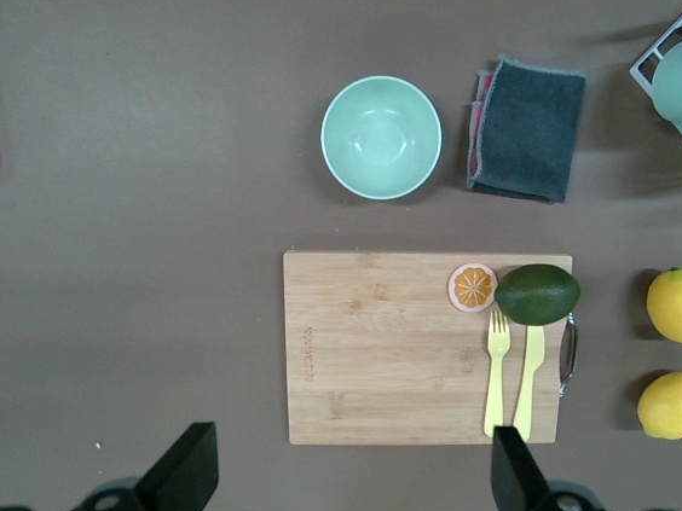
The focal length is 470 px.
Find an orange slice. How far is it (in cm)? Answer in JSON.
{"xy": [472, 288], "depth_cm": 53.7}
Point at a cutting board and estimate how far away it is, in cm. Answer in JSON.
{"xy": [388, 364], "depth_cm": 55.6}
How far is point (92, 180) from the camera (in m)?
0.522
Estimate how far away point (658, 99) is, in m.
0.460
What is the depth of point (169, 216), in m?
0.531
